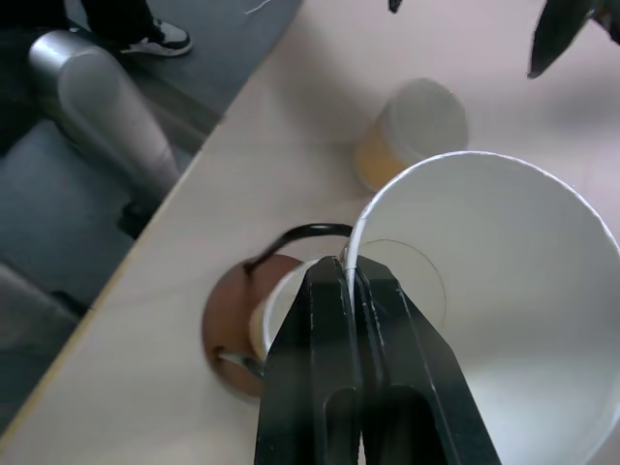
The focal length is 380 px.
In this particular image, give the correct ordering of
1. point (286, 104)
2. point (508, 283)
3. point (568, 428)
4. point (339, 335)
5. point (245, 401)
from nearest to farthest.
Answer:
point (339, 335) < point (568, 428) < point (508, 283) < point (245, 401) < point (286, 104)

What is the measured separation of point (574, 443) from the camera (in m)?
0.086

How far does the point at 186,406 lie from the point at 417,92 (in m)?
0.279

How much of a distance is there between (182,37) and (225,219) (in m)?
1.030

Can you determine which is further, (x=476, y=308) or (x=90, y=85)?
(x=90, y=85)

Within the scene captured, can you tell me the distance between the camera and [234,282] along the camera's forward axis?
0.282m

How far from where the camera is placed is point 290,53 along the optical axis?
14.25 inches

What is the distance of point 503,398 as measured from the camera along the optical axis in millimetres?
112

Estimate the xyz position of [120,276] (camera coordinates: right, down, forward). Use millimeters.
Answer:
(-127, 30, 262)

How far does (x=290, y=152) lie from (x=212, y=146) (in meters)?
0.066

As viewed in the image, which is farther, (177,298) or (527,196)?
(177,298)

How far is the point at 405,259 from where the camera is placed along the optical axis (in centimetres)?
14.5

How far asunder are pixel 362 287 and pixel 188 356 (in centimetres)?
22.0

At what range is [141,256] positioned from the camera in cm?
26.9

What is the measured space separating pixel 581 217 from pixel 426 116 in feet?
0.686

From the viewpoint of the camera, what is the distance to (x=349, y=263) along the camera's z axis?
0.267ft

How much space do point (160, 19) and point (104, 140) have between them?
2.884 ft

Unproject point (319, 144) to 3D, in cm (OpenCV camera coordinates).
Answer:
(1.3, -7.9, 34.4)

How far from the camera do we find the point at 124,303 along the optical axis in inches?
10.15

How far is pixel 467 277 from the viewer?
139mm

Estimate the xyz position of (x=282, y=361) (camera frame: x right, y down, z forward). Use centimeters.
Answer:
(-0.4, 2.1, 6.2)

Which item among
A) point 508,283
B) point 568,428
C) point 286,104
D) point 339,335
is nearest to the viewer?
point 339,335
